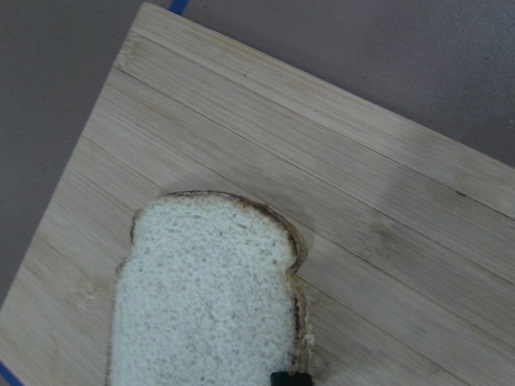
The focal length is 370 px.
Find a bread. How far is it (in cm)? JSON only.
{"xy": [210, 303], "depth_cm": 15.7}
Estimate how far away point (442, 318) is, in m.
0.157
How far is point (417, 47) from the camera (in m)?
0.181
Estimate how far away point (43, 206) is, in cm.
24.8
